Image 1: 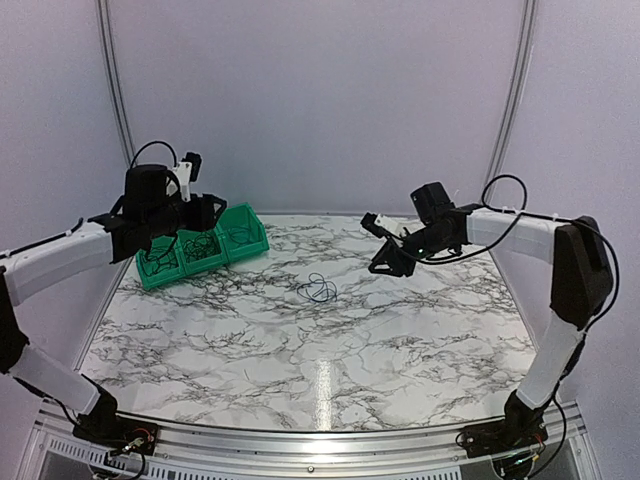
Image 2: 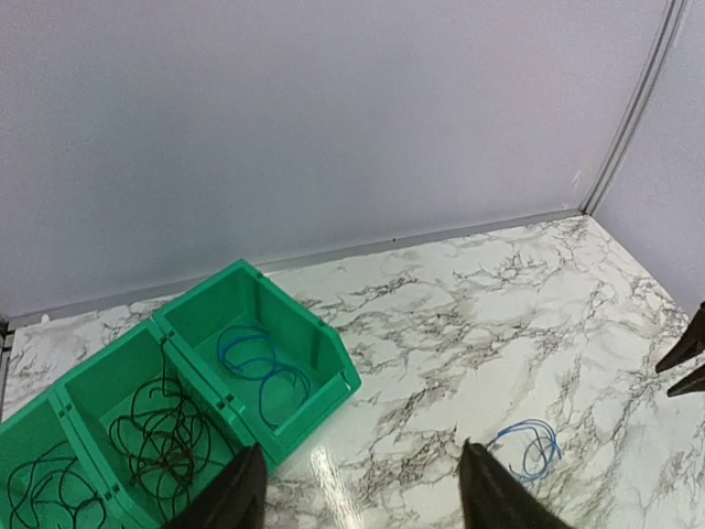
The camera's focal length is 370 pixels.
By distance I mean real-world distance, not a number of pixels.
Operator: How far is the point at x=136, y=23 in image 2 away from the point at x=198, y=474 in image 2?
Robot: It's about 42.3 centimeters.
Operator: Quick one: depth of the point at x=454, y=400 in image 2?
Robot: Its depth is about 39.0 centimeters.
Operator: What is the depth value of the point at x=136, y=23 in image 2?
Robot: It's roughly 24.5 centimeters from the lens.
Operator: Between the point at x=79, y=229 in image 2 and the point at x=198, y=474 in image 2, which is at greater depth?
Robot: Looks like the point at x=79, y=229 in image 2.
